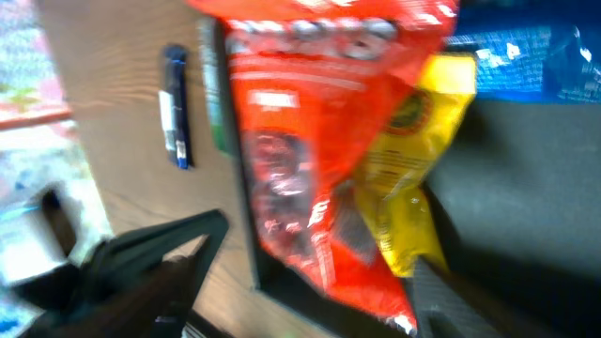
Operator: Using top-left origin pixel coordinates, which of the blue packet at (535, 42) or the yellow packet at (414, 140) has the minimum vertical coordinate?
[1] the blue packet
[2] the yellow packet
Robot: [1] the blue packet
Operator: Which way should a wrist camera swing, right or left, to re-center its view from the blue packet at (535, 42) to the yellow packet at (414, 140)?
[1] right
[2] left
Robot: [2] left
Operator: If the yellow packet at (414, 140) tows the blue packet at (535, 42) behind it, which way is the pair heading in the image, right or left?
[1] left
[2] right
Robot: [1] left
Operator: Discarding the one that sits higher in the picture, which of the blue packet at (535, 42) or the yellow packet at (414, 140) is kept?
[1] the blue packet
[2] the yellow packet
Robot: [2] the yellow packet
